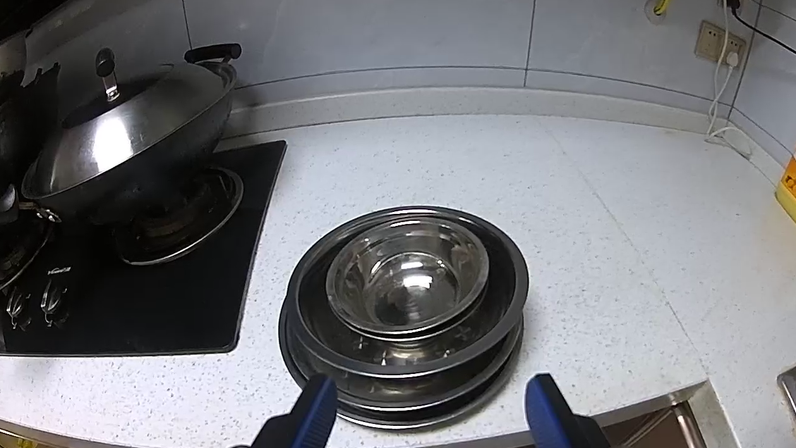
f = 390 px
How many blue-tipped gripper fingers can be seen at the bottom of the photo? Two
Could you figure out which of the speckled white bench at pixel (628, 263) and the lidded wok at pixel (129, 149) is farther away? the speckled white bench
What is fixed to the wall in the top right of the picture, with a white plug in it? An electrical socket
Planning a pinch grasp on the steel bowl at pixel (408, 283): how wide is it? around 13 centimeters
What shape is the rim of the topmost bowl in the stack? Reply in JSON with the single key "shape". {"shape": "round"}
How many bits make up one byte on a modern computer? Eight bits
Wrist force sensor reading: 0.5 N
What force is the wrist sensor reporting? 0.5 N
